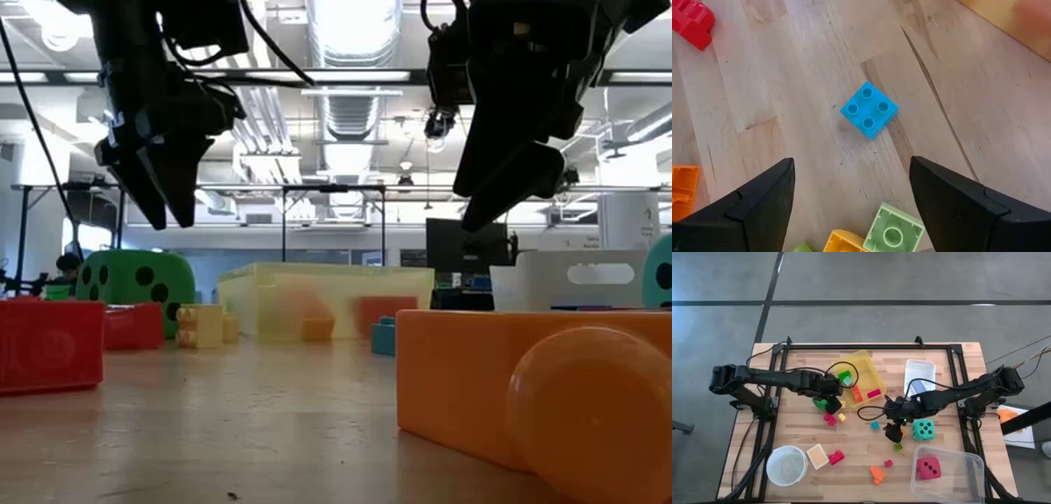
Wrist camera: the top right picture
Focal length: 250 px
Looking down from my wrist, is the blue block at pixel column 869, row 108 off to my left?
No.
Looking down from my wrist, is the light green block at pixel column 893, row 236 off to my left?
No.
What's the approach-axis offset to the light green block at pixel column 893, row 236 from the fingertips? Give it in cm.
~3.6 centimeters.
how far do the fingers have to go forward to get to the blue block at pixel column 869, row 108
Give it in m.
~0.083 meters.
